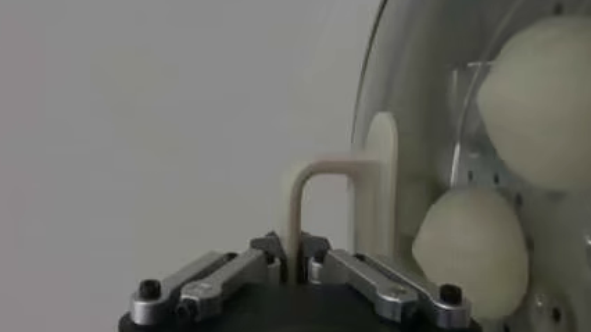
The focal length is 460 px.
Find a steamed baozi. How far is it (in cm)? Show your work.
Position in the image: (570, 100)
Edges: (568, 15), (568, 191)
Apparent size = 191 - 15 = 176 px
Actual size ~ 7.7 cm
Depth = focal length * actual size / apparent size = 460 * 7.7 / 176 = 20.1 cm
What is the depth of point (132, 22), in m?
0.489
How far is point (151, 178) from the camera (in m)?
0.498
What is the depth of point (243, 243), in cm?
51.1
